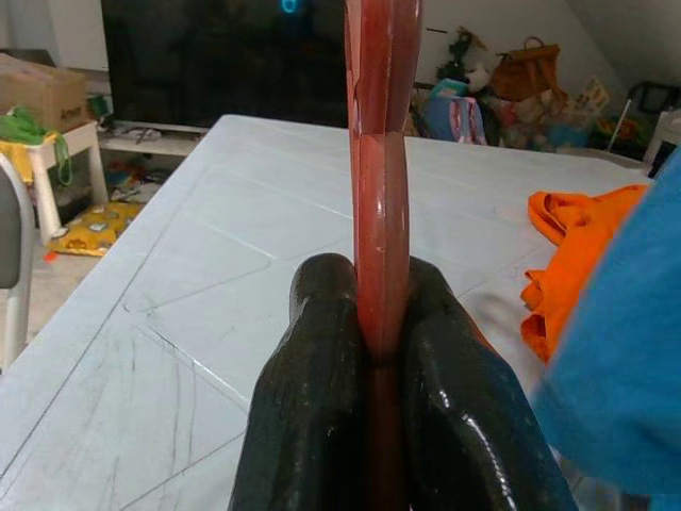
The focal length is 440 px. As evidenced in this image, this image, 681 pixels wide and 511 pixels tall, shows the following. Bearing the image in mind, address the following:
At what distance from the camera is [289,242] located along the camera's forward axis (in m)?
0.361

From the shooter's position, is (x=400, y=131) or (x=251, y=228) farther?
(x=251, y=228)

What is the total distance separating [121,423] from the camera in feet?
0.617

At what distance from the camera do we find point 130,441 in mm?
181

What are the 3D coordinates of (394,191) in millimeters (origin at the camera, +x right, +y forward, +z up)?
(8, 70, 10)

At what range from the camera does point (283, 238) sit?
0.363 meters

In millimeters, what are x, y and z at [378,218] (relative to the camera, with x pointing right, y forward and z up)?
(5, 69, 6)

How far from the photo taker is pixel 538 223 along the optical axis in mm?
461

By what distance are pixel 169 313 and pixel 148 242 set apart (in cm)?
9.9

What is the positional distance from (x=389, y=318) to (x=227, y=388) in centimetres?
16.8

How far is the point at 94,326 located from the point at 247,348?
87mm

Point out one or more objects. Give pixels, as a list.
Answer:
- hanger (381,213)
- orange garment (563,245)

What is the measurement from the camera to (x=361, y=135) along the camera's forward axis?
72 millimetres

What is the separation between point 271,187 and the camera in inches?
18.54

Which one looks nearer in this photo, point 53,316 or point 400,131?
point 400,131

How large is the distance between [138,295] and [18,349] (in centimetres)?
40.7

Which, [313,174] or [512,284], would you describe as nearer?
[512,284]

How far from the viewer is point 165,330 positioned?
0.805 feet
